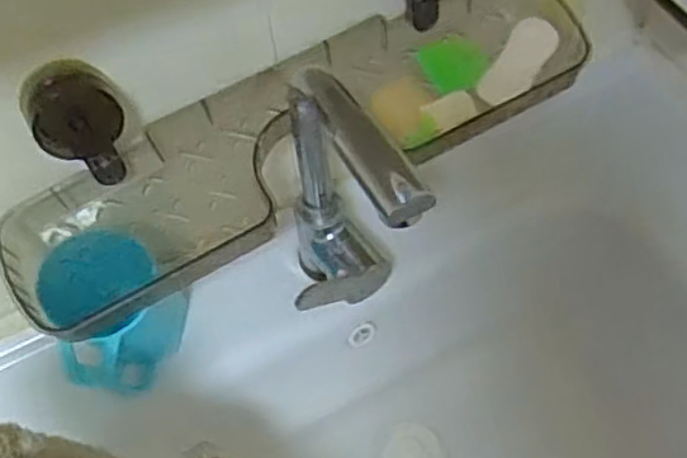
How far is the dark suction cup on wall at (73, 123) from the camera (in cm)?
48.8
